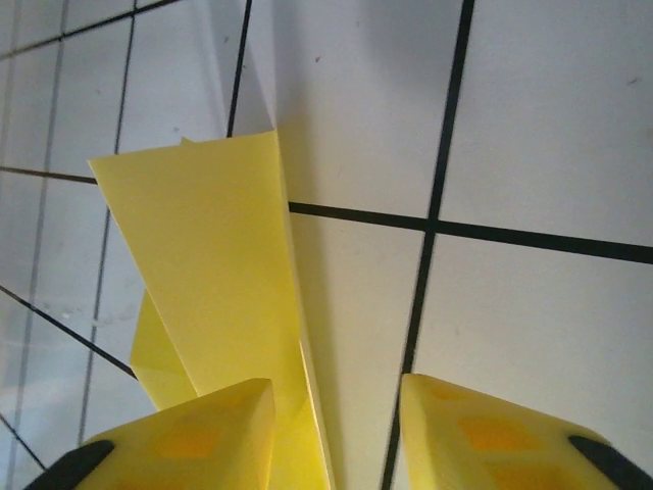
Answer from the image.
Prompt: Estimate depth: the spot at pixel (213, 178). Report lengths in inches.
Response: About 5.0 inches.

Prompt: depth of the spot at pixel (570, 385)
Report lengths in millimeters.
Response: About 101 millimeters.

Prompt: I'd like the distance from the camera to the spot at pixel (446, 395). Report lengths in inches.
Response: About 3.1 inches.

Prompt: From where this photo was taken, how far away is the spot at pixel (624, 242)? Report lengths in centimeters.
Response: About 9.6 centimeters.

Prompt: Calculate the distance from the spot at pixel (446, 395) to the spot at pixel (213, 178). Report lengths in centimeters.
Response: About 9.2 centimeters.

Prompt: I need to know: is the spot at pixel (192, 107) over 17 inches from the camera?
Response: Nope.

